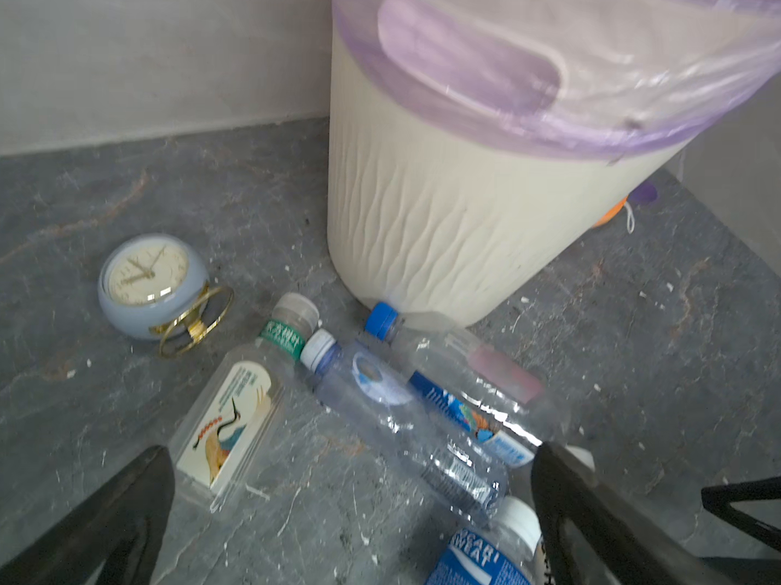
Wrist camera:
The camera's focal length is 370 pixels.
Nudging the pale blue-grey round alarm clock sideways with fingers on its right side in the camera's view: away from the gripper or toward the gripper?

Away from the gripper.

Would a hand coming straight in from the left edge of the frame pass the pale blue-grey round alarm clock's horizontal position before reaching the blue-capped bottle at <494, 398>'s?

Yes.

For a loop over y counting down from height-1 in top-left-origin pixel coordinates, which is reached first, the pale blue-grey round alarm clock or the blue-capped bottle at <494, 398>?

The blue-capped bottle.

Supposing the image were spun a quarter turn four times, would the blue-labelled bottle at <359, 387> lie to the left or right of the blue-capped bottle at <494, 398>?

Left.

